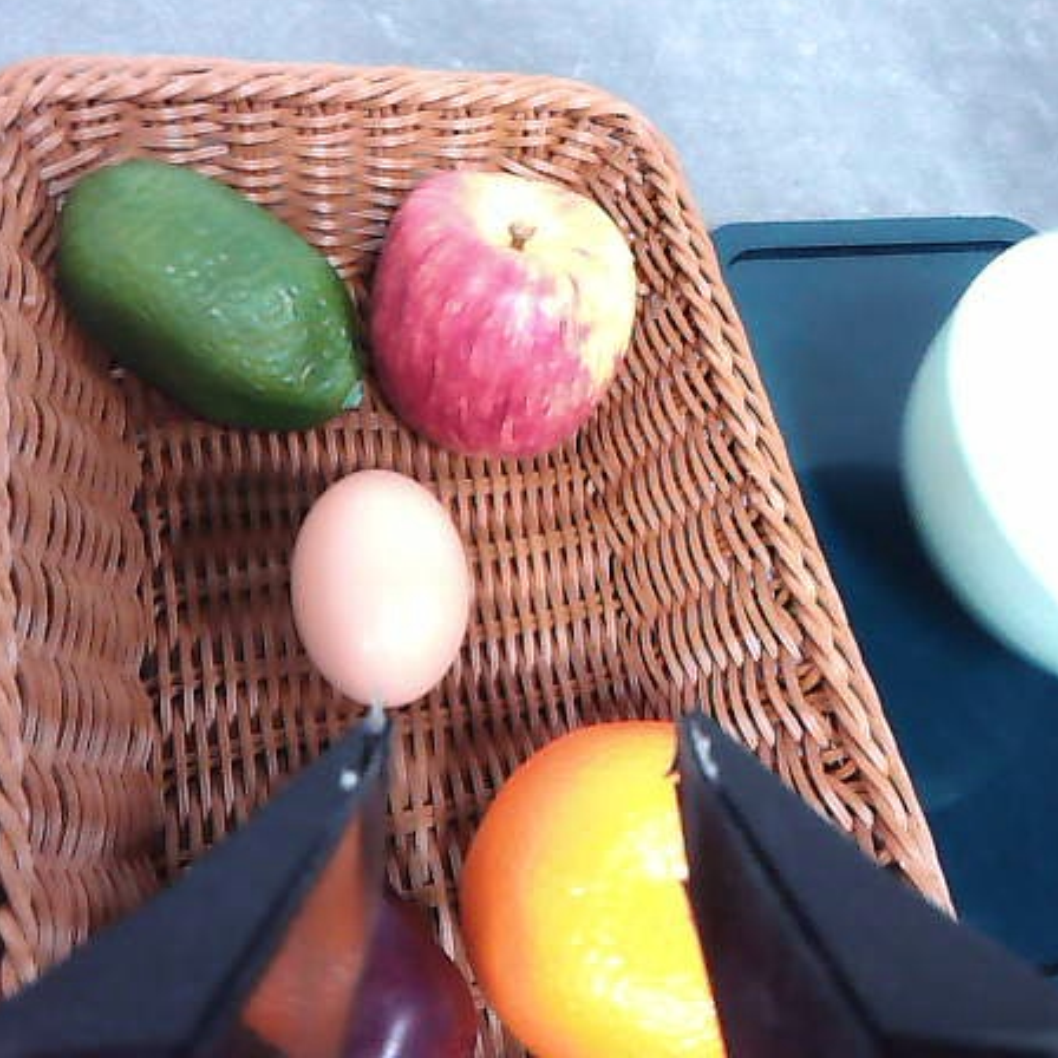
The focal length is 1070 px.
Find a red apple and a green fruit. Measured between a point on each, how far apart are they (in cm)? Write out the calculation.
Red apple: at (501, 315), depth: about 26.1 cm
Green fruit: at (192, 284), depth: about 25.9 cm
Difference in the image plane: about 7.5 cm
Depth difference = 26.1 - 25.9 = 0.2 cm
Straight-line distance = sqrt(difference in the image plane^2 + depth difference^2) = sqrt(7.5^2 + 0.2^2) = 7.5 cm
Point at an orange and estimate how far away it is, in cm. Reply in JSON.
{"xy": [586, 952], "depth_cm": 21.3}
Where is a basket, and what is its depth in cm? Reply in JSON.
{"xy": [133, 690], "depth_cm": 25.7}
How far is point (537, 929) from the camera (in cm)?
21.6
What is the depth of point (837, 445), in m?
0.370
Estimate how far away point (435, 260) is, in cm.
26.3
